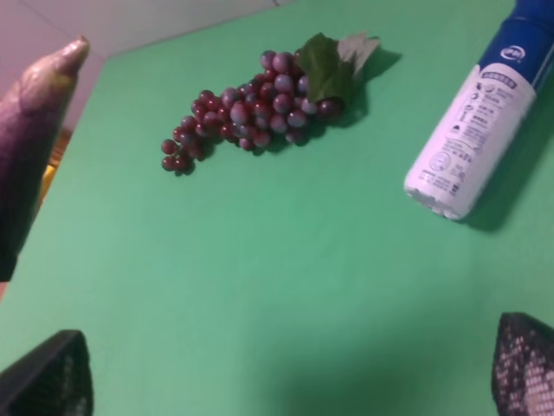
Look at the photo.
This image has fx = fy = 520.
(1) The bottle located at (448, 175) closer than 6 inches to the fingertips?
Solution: No.
